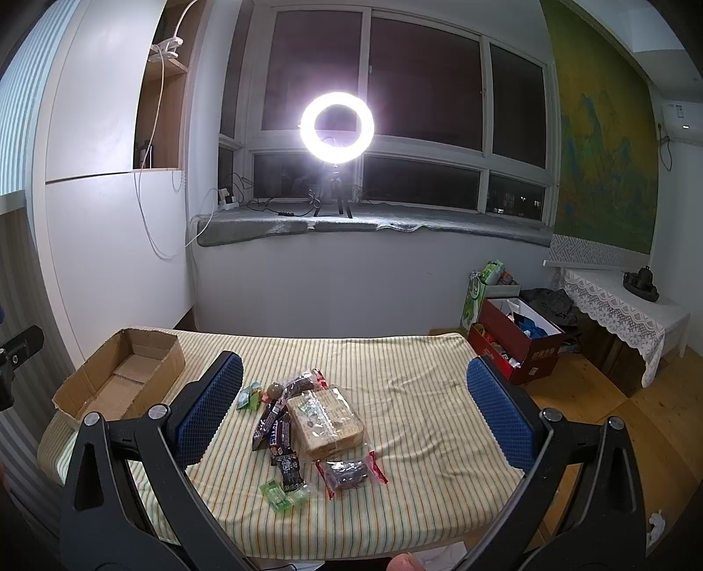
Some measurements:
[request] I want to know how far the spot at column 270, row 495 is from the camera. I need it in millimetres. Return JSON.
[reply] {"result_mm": 227}
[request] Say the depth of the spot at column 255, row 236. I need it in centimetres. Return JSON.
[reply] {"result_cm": 87.9}
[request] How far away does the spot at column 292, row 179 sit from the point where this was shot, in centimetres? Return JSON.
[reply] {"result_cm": 153.1}
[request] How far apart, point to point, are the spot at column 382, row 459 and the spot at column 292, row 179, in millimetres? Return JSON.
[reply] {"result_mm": 1545}
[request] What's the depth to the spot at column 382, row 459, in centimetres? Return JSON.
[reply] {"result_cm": 29.1}
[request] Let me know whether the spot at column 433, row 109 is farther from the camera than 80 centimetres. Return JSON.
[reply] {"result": true}
